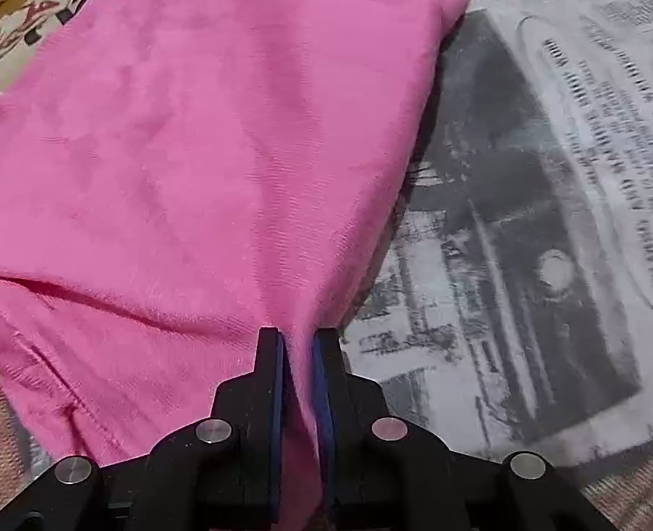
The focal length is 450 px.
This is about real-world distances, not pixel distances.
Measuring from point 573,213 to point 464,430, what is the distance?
0.08 meters

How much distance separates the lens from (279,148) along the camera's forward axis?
0.483 ft

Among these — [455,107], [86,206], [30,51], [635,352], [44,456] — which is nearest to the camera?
[44,456]

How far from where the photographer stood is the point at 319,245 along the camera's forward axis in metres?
0.13

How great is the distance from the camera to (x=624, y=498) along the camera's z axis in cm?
10.0

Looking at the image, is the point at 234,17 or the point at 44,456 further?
the point at 234,17

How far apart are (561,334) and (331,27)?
14.3cm

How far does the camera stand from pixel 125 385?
0.11 meters

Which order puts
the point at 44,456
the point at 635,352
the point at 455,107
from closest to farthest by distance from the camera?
1. the point at 44,456
2. the point at 635,352
3. the point at 455,107

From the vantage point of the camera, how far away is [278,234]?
13.4 centimetres

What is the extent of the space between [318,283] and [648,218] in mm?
116

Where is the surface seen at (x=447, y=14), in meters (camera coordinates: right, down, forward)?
(0.054, -0.106, 0.166)

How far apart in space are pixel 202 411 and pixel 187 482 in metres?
0.05

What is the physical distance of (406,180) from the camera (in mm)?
159

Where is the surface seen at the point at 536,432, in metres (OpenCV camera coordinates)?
(0.062, 0.049, 0.115)

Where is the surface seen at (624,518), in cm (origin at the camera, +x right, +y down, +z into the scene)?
(9.2, 7.8, 9.8)

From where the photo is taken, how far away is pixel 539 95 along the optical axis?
5.89 inches

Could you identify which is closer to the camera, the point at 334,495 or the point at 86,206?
the point at 334,495

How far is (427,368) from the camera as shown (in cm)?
12.9

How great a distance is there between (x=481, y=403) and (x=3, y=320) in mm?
150

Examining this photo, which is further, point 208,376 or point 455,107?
point 455,107

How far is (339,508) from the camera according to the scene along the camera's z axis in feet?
0.22

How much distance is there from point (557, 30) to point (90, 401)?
22.4 centimetres
